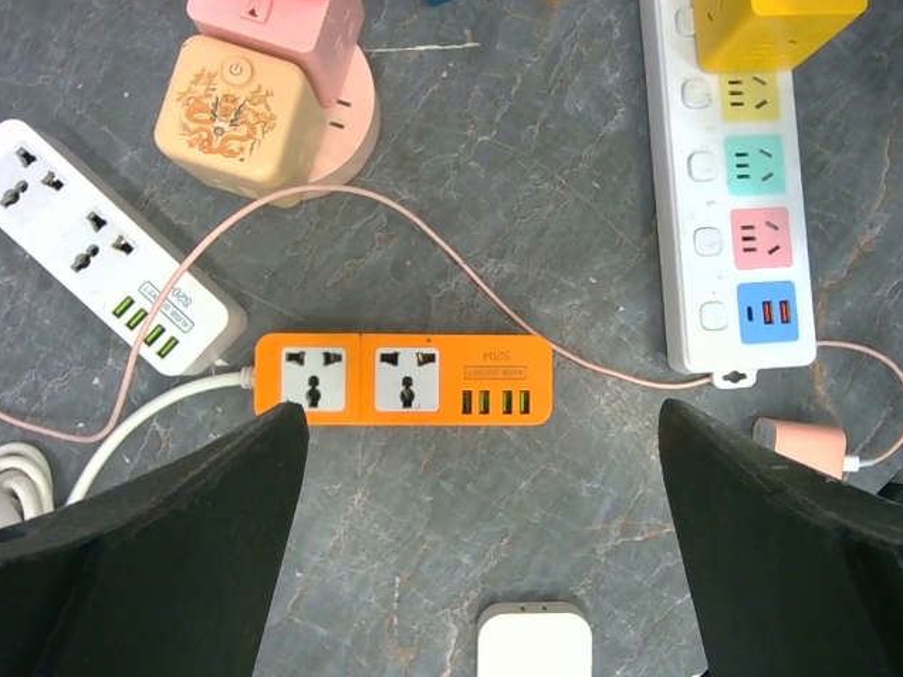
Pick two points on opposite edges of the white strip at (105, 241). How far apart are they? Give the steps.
Actual size: about 5.3 cm
Endpoints: (65, 287), (134, 210)
Apparent size = sqrt((134 - 65)^2 + (287 - 210)^2) = 103 px
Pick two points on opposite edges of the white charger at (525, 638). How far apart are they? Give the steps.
Actual size: about 6.5 cm
Endpoints: (477, 638), (592, 638)
Apparent size = 592 - 477 = 115 px
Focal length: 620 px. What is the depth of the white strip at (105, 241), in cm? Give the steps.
Distance from the camera = focal length * actual size / apparent size = 620 * 5.3 / 103 = 31.9 cm
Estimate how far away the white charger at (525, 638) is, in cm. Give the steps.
Distance from the camera = focal length * actual size / apparent size = 620 * 6.5 / 115 = 35.0 cm
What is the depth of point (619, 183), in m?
0.371
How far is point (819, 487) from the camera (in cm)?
9.2
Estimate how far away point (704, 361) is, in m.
0.338
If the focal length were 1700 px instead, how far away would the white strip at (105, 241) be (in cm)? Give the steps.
Distance from the camera = focal length * actual size / apparent size = 1700 * 5.3 / 103 = 87.5 cm
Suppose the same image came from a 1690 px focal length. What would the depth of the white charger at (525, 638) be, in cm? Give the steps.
Distance from the camera = focal length * actual size / apparent size = 1690 * 6.5 / 115 = 95.5 cm
